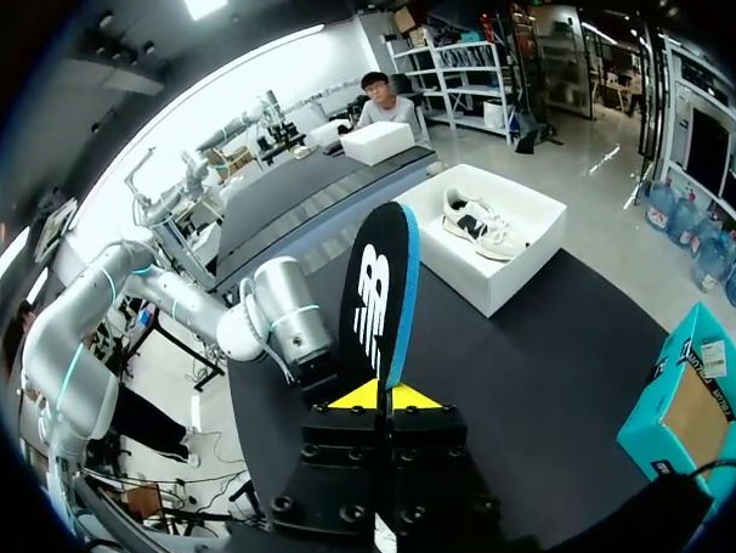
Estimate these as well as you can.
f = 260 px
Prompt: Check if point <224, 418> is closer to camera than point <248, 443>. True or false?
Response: false

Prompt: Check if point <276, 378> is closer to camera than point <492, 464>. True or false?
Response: false

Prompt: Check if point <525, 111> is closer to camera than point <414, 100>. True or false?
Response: true

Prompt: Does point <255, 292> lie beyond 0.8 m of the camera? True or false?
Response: false

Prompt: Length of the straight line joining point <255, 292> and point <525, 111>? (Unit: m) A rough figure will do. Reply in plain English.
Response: Approximately 3.41 m.

